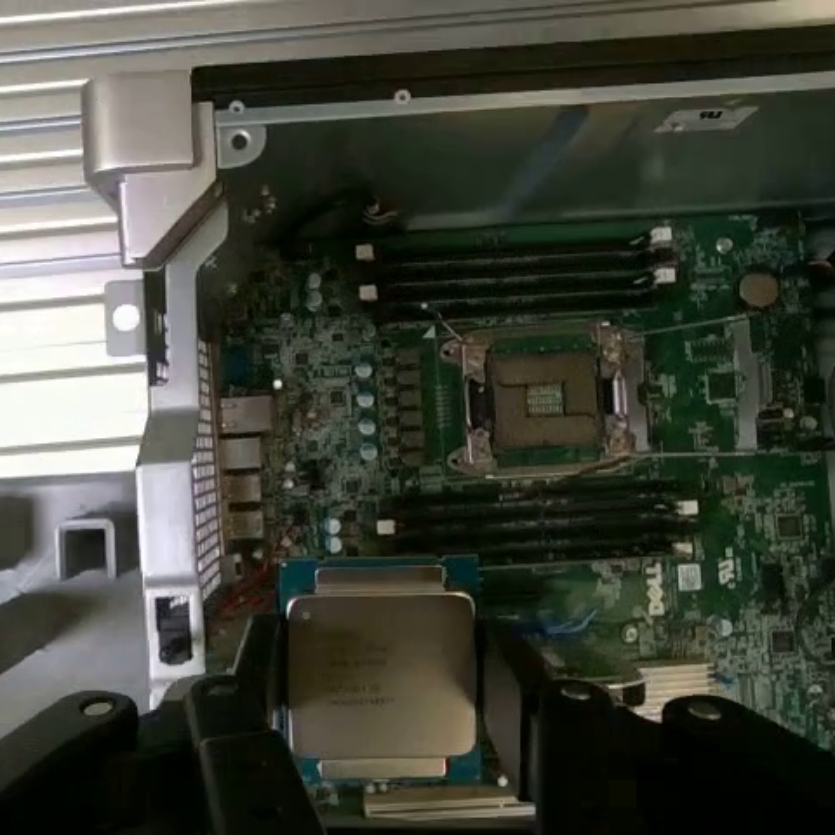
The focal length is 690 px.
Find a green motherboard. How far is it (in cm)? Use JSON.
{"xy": [387, 381], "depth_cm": 35.7}
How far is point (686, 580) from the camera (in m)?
0.352
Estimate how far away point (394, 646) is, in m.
0.138
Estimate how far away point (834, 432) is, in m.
0.363
